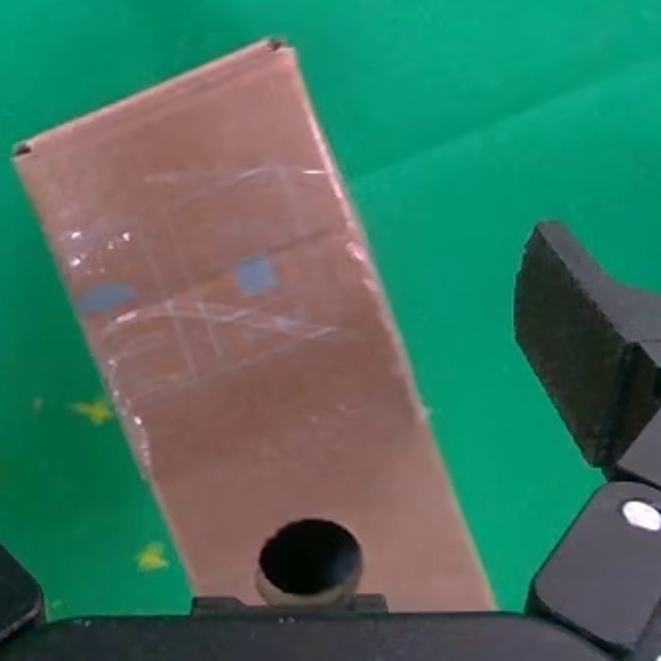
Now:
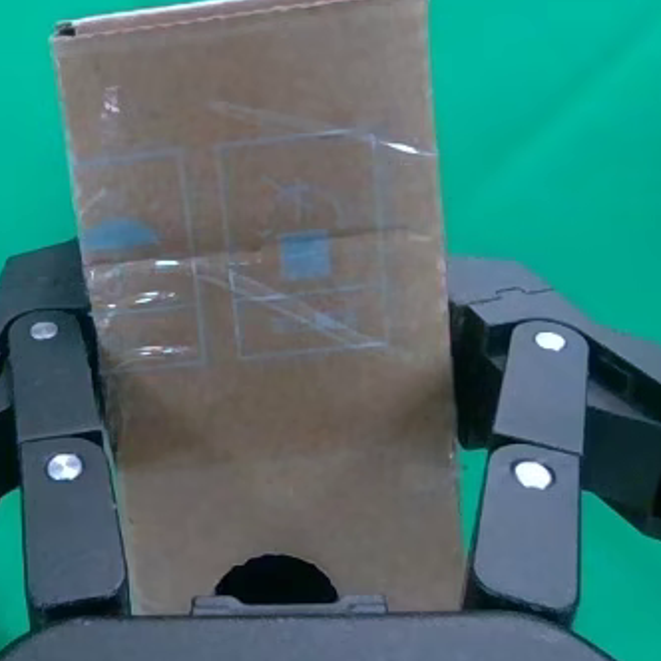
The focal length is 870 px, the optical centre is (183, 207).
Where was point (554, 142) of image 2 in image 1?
[435, 122]
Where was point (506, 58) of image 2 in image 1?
[422, 3]
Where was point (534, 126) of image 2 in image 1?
[421, 96]
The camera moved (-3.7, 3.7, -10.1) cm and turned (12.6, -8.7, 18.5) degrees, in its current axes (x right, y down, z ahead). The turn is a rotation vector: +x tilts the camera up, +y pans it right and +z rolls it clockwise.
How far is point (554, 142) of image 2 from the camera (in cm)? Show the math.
In image 1: (435, 122)
Lens distortion: small
With the camera's turn undone = (435, 122) rotated by (-12.6, 8.7, -18.5) degrees = (570, 210)
Parallax in y = 210 - 142 = 68 px
Pixels from centre = 210 - 207 = 3 px
Depth = (focal length × move down - pixels from centre × move ahead) / parallax = (870 × 3.7 - 3 × (-10.1)) / 68 = (3219 - (-30.3)) / 68 = 3249.3 / 68 = 47.8 cm
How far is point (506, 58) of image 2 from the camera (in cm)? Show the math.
In image 1: (422, 3)
Lens distortion: small
With the camera's turn undone = (422, 3) rotated by (-12.6, 8.7, -18.5) degrees = (508, 103)
Parallax in y = 103 - 58 = 45 px
Pixels from centre = 103 - 207 = -104 px
Depth = (focal length × move down - pixels from centre × move ahead) / parallax = (870 × 3.7 - (-104) × (-10.1)) / 45 = (3219 - 1050.4) / 45 = 2168.6 / 45 = 48.2 cm
